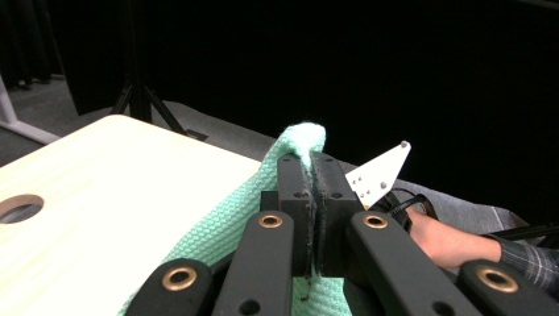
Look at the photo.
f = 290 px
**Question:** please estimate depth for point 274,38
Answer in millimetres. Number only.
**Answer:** 1162

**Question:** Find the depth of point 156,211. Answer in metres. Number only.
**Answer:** 0.381

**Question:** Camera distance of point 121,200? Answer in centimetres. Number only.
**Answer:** 38.3

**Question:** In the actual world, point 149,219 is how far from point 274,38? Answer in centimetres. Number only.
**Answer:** 98.7

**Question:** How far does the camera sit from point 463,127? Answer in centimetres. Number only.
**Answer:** 107.1

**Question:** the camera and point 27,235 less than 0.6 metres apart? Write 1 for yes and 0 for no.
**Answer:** 1

